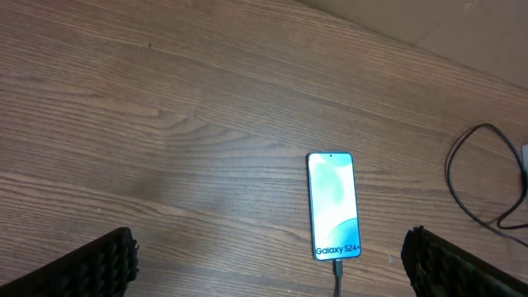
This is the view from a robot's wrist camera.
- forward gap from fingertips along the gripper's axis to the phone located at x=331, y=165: 289 mm.
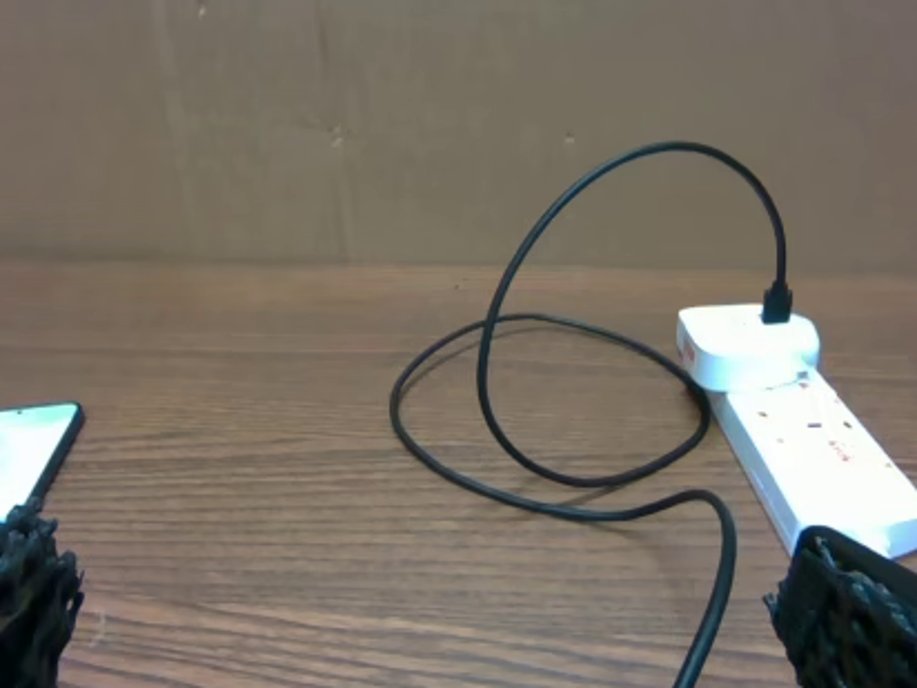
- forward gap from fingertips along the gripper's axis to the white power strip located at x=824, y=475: 200 mm.
